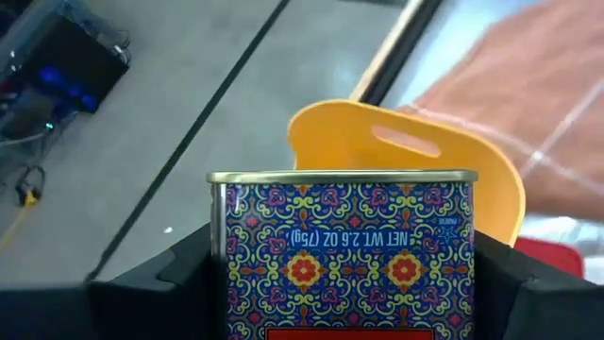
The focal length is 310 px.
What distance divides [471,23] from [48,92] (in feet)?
10.083

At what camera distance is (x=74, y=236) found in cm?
194.4

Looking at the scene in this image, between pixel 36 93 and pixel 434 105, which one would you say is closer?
pixel 434 105

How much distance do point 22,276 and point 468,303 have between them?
277.2cm

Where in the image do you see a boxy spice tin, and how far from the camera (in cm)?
(344, 250), 6.7 cm

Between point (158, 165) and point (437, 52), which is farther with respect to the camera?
point (158, 165)

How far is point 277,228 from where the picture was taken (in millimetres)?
68

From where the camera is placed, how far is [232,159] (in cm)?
167.8

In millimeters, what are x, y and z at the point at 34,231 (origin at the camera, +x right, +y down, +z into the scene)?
(-1908, 416, 2136)

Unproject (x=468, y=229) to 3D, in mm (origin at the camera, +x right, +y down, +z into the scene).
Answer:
(36, 12, 67)

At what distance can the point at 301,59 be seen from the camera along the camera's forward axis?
1788 mm

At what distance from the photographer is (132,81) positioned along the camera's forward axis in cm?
241.7

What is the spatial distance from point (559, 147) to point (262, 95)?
166.0cm

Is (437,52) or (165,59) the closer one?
(437,52)

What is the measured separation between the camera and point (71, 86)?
7.962ft

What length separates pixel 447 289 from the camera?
6.6 cm

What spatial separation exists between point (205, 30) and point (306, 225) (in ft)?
8.521

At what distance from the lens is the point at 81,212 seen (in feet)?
6.607
